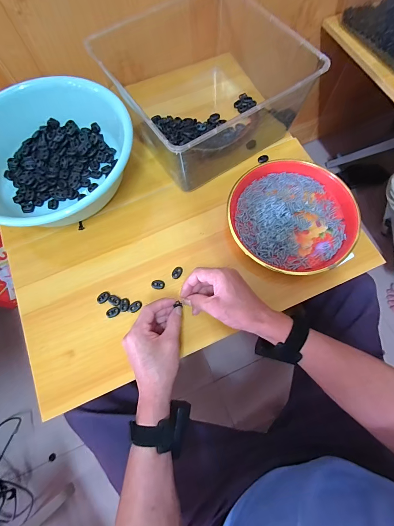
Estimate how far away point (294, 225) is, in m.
0.467
